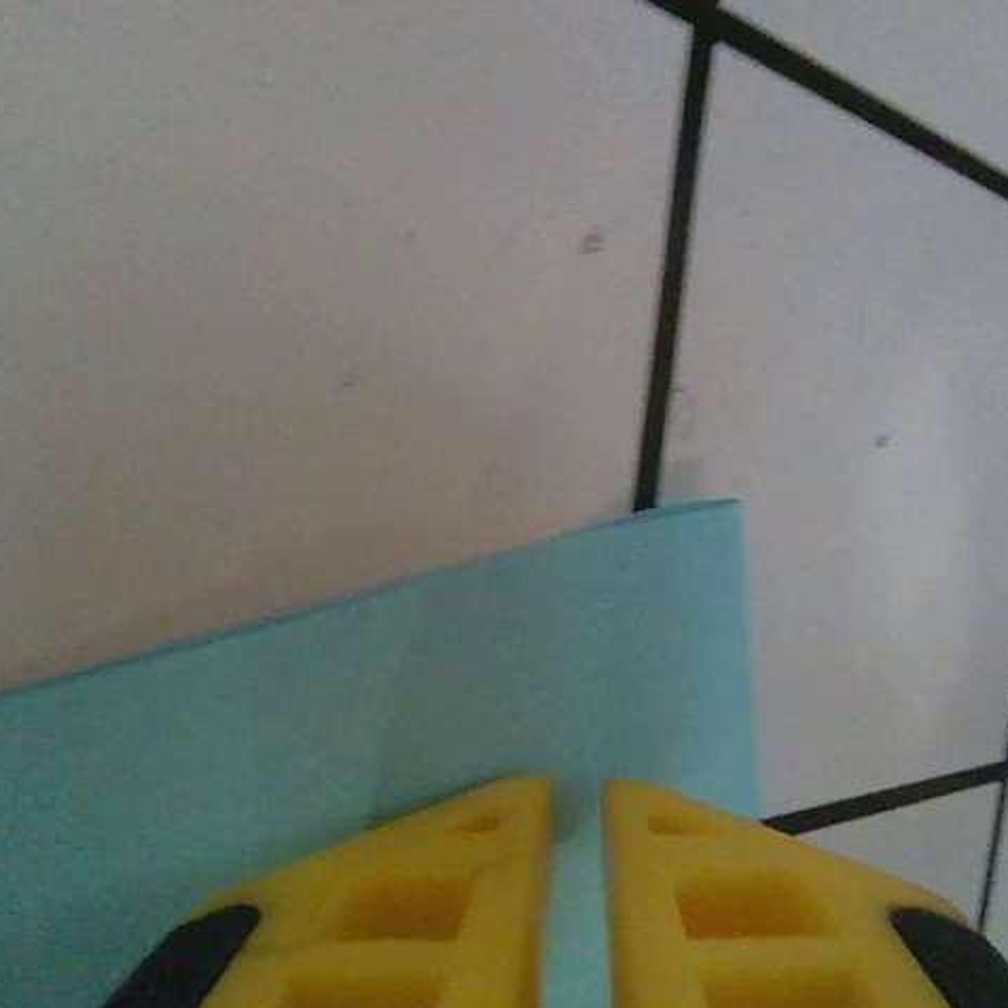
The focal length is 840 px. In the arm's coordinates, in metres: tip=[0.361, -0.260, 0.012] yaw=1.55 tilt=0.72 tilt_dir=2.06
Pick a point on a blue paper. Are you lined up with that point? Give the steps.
Blue paper: pixel (66, 814)
Going straight down, the gripper lands at: (561, 811)
Error right in the image: about -0.048 m
Error up in the image: about 0.014 m
Image right, in the arm's axes = (cos(yaw), sin(yaw)) = (cos(1.55), sin(1.55)) = (0.021, 1.000)
Image up, in the arm's axes = (-sin(yaw), cos(yaw)) = (-1.000, 0.021)
Move = error right * image right + error up * image up = -0.048 * (0.021, 1.000) + 0.014 * (-1.000, 0.021) = (-0.015, -0.048) m
Target = tip + move = (0.361, -0.260) + (-0.015, -0.048) = (0.346, -0.308) m
Length of the move = sqrt((-0.015)^2 + (-0.048)^2) = 0.050 m
Lined up (within 0.02 m)? 0.050 >= 0.02, so no
